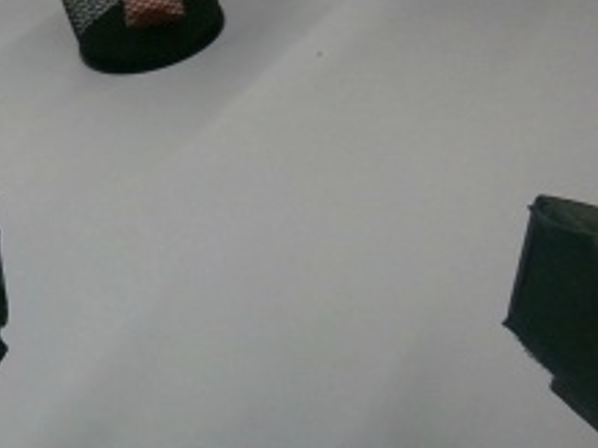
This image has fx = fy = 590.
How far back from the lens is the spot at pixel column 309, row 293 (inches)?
The depth is 7.5 inches.
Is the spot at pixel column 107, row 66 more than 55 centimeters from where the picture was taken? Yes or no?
No
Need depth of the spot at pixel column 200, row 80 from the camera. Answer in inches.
Roughly 11.5 inches from the viewpoint.
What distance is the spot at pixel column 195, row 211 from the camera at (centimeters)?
Roughly 22.3 centimeters from the viewpoint.
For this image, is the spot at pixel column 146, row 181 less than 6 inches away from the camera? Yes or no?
No
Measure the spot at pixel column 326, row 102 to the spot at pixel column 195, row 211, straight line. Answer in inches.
I get 3.2 inches.
